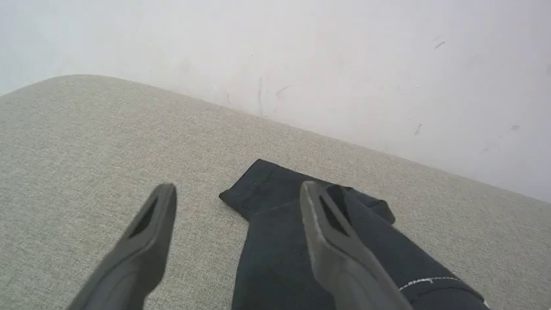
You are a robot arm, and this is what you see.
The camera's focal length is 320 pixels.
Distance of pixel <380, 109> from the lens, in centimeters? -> 53.9 cm
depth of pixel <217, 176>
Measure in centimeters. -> 29.3 cm
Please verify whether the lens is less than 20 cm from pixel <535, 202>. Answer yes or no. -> No
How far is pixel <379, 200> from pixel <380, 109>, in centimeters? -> 26.9 cm
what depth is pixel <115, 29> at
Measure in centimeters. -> 56.7 cm
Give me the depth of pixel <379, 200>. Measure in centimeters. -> 30.8 cm
